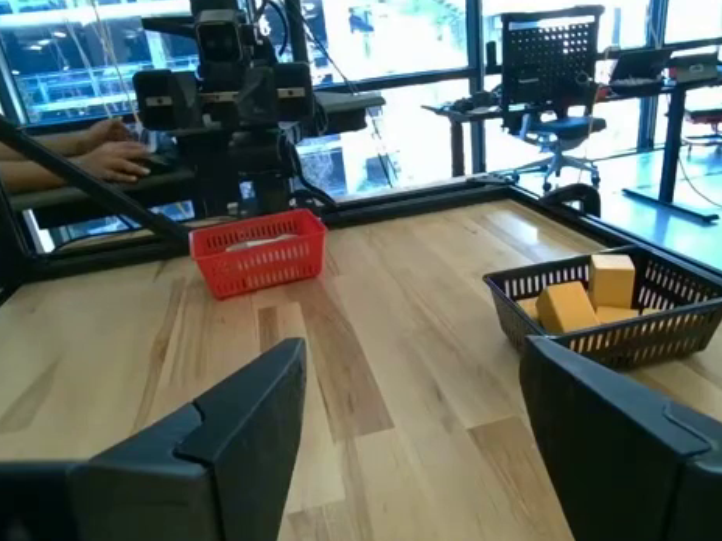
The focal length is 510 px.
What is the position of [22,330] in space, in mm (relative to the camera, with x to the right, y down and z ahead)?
(-375, 66, 564)

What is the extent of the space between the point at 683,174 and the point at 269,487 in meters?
4.229

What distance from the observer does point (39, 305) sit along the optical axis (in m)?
0.625

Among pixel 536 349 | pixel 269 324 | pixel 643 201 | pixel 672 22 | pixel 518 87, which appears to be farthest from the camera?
pixel 672 22

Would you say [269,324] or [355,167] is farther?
[355,167]

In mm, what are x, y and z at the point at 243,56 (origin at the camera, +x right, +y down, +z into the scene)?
(-130, -237, 562)

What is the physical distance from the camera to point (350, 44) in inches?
131.48

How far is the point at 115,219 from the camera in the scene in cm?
92.1

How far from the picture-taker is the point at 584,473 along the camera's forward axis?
0.260 feet

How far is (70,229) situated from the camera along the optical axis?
0.933 m

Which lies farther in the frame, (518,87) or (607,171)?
(607,171)

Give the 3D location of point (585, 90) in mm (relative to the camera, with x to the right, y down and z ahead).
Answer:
(1117, -892, 2469)

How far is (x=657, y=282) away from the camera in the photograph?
432 millimetres

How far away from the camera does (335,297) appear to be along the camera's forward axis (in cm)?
55.4

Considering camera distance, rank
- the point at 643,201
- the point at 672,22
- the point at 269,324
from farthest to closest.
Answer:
the point at 672,22 → the point at 643,201 → the point at 269,324

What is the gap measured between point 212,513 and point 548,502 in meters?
0.272

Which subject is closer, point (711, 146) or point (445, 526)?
point (445, 526)

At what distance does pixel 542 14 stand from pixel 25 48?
2898mm

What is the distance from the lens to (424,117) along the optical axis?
3.377 meters

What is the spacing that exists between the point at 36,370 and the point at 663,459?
0.544 m

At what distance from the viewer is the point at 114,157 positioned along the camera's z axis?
0.981m

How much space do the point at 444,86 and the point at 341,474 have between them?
3.546 m

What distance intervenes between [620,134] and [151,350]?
413.3cm
